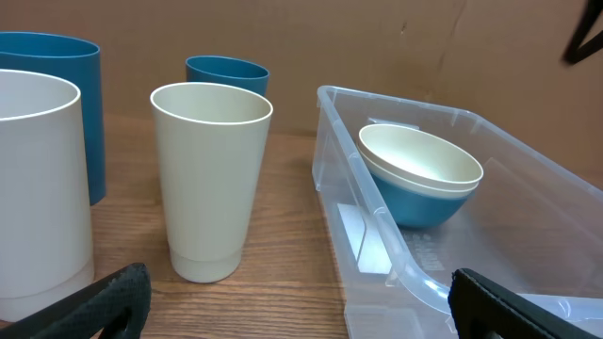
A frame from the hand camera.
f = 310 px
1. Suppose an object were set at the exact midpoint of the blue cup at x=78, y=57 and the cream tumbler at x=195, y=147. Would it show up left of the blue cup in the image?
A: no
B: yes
A
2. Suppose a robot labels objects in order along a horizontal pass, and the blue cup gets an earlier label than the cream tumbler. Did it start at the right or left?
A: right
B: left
B
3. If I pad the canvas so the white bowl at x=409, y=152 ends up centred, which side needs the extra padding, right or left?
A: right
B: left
A
